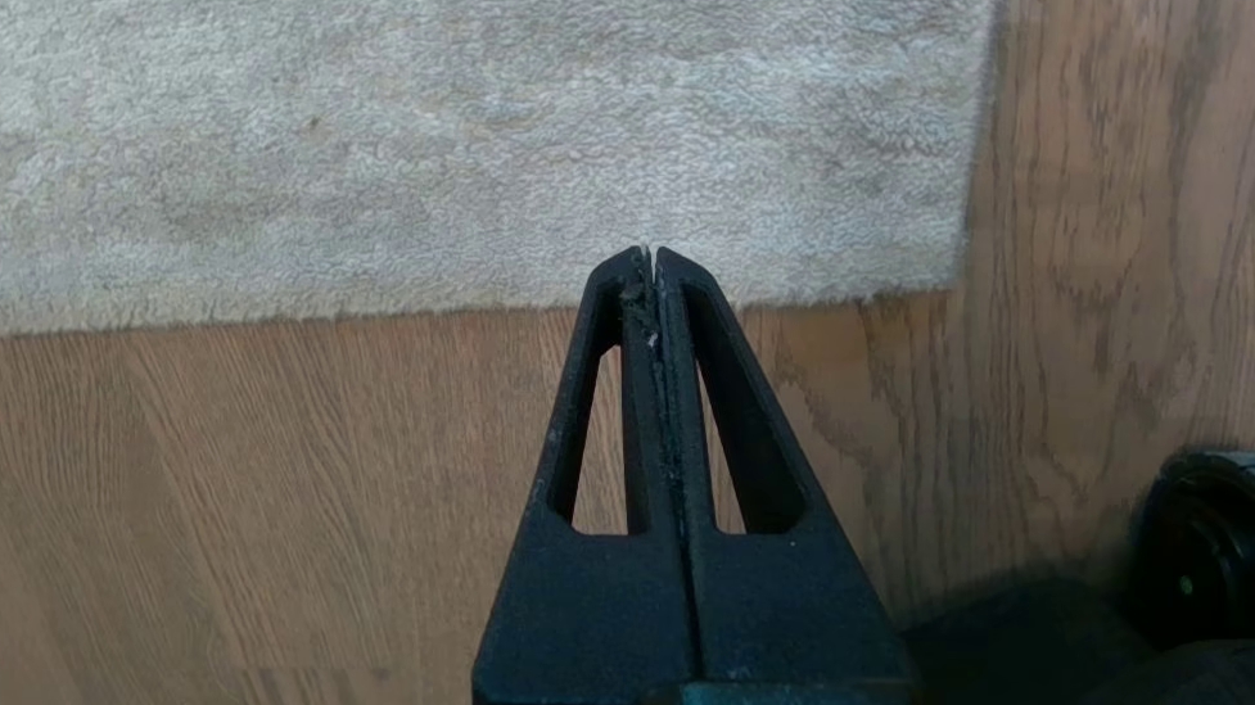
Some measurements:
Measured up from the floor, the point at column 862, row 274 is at 0.9 in.
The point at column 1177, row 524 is 1.6 in above the floor.
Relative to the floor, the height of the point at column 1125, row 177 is 0.0 in.
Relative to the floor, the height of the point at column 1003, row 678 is 3.8 in.
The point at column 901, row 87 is 0.6 in above the floor.
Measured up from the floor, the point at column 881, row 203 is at 0.7 in.
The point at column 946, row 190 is 0.6 in above the floor.
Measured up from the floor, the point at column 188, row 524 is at 0.0 in.
